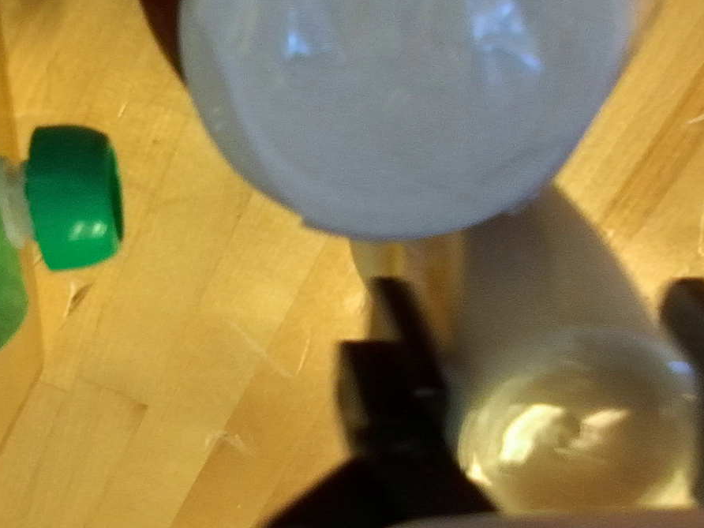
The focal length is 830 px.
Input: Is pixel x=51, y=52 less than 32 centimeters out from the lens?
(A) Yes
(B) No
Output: A
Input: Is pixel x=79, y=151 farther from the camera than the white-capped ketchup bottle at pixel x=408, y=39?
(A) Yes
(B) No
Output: A
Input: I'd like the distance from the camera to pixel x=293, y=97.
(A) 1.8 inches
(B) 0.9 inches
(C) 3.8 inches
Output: C
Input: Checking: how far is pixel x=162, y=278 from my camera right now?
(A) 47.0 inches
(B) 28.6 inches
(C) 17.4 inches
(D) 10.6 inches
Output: D
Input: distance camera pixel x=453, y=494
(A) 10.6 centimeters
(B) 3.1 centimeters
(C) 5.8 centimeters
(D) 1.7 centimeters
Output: A
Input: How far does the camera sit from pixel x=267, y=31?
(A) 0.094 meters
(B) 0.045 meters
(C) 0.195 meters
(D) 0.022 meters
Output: A
